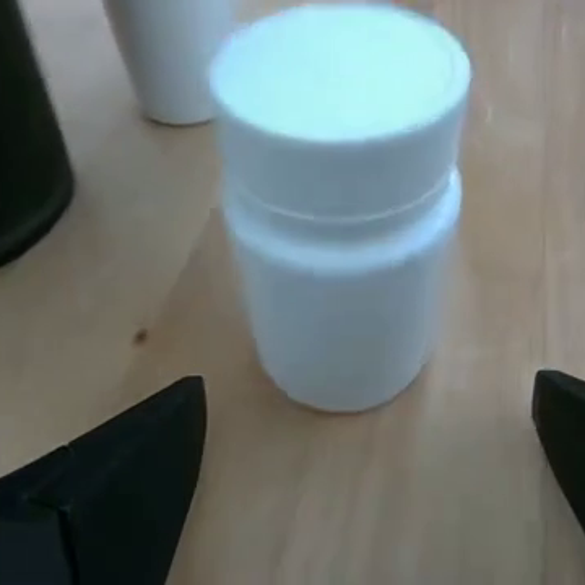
Determine the lateral and vertical displacement of the end effector required to align it with the bottle @ [338, 213] in the tool frame.
1: left: 0.3 inches; down: 1.7 inches
2: left: 0.3 inches; up: 1.7 inches
Answer:
2: left: 0.3 inches; up: 1.7 inches
